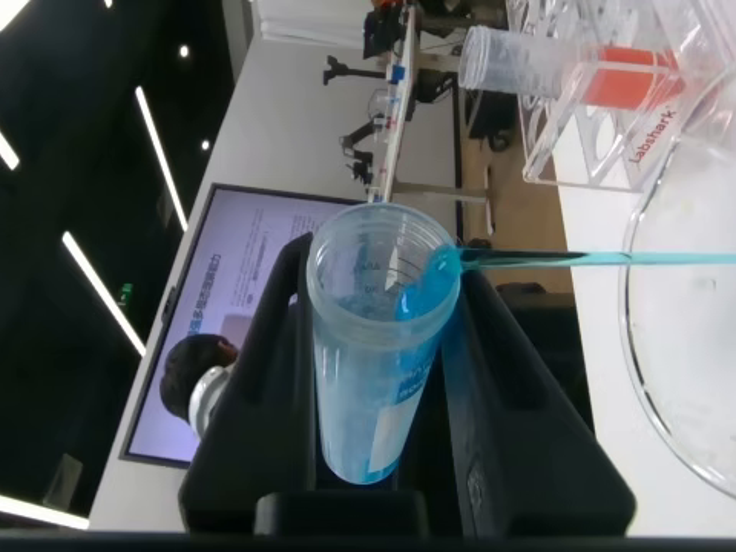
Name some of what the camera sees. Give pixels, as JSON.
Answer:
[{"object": "stream", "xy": [644, 256]}, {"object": "tube", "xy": [374, 361]}]

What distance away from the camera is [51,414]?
3778mm

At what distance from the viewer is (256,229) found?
3309mm

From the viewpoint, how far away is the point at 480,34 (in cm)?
25.6

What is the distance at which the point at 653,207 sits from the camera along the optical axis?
296mm

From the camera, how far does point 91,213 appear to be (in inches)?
158.65

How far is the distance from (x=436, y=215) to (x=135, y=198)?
108.77 inches

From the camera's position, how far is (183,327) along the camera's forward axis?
294.0 cm

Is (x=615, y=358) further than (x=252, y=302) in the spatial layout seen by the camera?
No

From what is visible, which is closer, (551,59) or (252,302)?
(551,59)

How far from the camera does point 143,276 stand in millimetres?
4606

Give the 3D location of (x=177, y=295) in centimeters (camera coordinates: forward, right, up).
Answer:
(301.9, -119.8, -12.1)

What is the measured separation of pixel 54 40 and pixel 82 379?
2753mm

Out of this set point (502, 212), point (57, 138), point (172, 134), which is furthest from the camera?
point (172, 134)

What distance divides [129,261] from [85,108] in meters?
1.37

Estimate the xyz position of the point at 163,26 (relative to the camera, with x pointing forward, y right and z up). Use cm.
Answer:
(461.8, -198.5, 241.8)

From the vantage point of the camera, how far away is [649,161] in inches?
11.69

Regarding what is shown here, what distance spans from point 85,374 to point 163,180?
1971 millimetres
